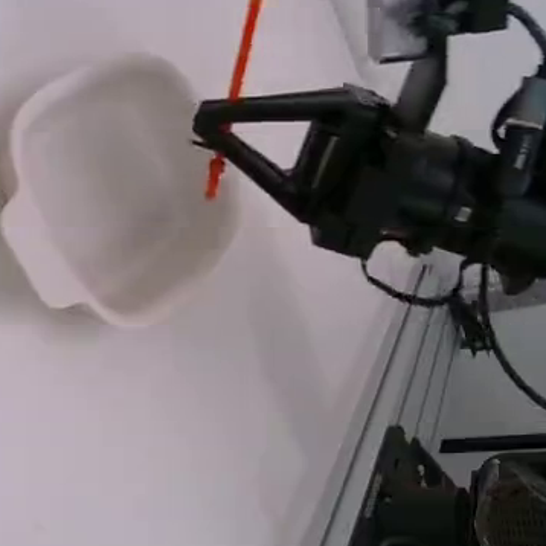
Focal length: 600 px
How far is the shallow white dish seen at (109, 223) laterally from where the fingertips are, in meters? Digits only. Positive means right.
=> -0.050
Along the line the hand is pointing, how far ahead of the fingertips does the shallow white dish lie, in meters? Digits only.
=> 0.296
